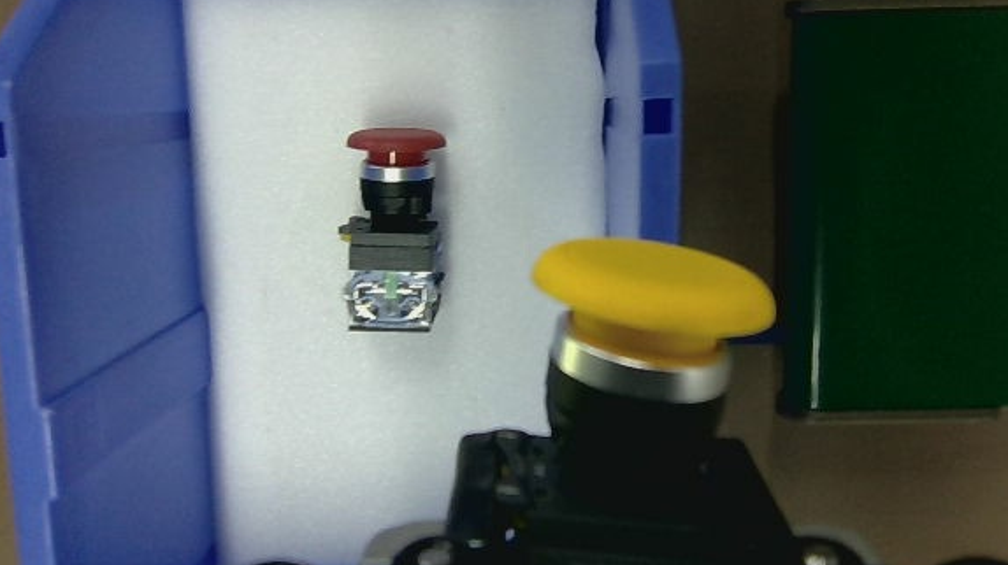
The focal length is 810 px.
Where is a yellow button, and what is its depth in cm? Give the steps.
Location: (647, 300)
Endpoints: (535, 274), (767, 327)
Size in pixels = √((767 - 535)² + (327 - 274)²) = 238 px
Actual size ≈ 4.2 cm
Depth = focal length × actual size / size in pixels = 810 × 4.2 / 238 = 14.3 cm
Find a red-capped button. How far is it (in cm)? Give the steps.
Location: (390, 144)
Endpoints: (350, 147), (443, 147)
Size in pixels = 443 - 350 = 93 px
Actual size ≈ 3.5 cm
Depth = focal length × actual size / size in pixels = 810 × 3.5 / 93 = 30.5 cm
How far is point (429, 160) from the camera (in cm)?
32.2
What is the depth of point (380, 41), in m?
0.34
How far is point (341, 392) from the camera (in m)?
0.35
